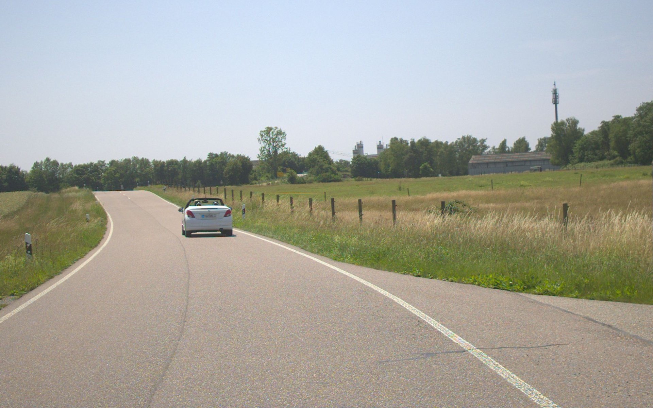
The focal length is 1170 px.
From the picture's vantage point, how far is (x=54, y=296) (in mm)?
19961

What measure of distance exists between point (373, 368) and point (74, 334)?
16.7ft

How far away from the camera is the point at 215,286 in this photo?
62.9 feet

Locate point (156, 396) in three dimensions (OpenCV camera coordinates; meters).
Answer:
(-1.27, 1.49, 8.85)

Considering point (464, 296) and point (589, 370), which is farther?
point (464, 296)

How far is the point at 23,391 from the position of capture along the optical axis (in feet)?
31.9

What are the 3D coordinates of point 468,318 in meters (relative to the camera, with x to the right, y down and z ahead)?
(1.72, 1.40, 13.90)

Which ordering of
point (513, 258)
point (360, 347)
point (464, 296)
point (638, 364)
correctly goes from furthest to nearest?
point (513, 258)
point (464, 296)
point (360, 347)
point (638, 364)

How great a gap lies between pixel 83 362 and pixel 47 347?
1.50 m

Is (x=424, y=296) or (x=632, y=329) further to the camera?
(x=424, y=296)

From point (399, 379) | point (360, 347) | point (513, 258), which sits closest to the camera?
point (399, 379)

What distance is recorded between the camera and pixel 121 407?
850 centimetres

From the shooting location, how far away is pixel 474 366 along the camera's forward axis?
10104mm

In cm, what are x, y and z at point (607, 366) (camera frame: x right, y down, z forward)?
(242, 141, 998)

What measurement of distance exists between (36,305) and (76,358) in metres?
7.17

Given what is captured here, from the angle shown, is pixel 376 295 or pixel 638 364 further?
pixel 376 295

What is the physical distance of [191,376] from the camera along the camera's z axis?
9.81m

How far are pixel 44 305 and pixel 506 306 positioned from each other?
293 inches

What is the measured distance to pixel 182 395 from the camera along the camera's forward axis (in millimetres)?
8909

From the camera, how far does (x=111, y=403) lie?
8.76 metres

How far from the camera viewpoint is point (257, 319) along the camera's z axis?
14.1 metres

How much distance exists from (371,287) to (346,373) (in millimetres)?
8810

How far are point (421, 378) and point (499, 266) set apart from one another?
10.3 metres
